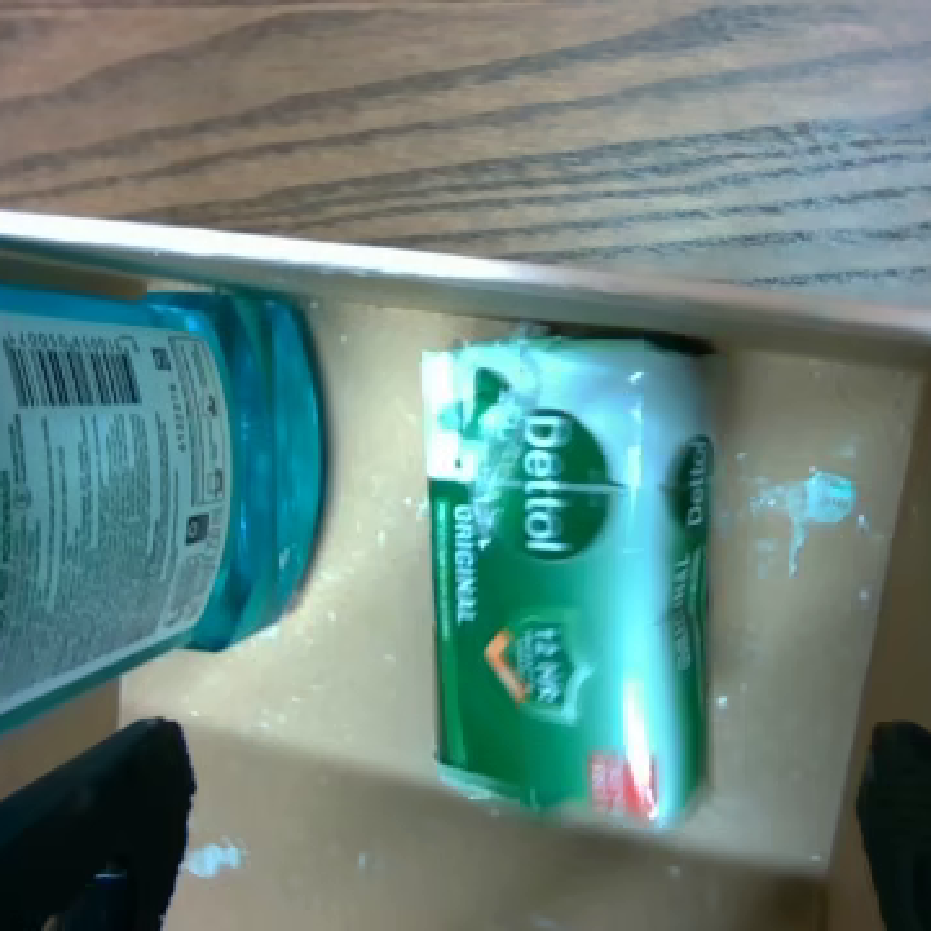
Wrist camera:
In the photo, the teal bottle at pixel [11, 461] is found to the left of the gripper.
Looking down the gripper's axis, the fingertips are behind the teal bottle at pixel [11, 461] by 2.9 cm.
